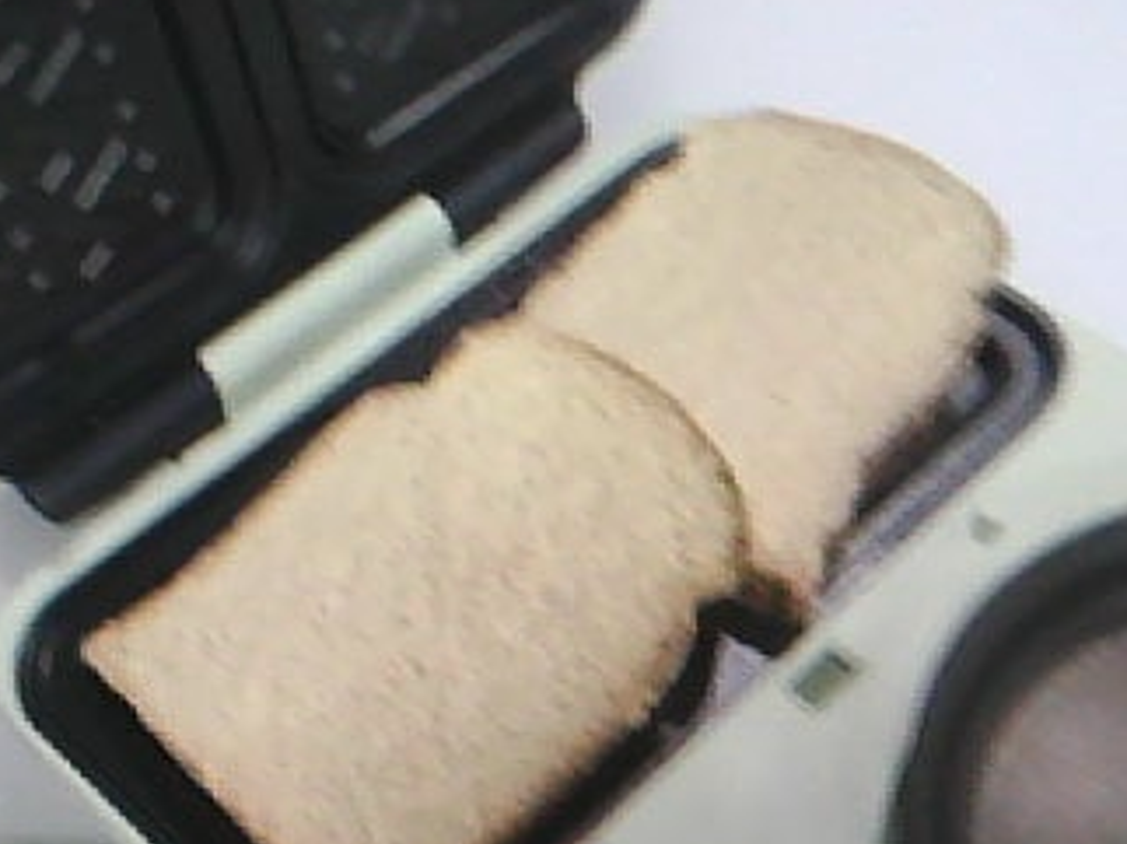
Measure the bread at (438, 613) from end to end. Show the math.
Physical size ≈ 13.2 cm
Endpoints: (225, 811), (667, 403)
Size in the image = √((667 − 225)² + (811 − 403)²) = 602 px
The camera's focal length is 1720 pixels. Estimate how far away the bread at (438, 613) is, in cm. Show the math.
Depth = focal length × physical size ÷ size in the image = 1720 × 13.2 ÷ 602 = 37.7 cm
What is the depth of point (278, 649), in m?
0.380
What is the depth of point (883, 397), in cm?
40.3
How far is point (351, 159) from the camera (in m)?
0.426
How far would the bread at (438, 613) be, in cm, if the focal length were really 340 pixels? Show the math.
Depth = focal length × physical size ÷ size in the image = 340 × 13.2 ÷ 602 = 7.5 cm
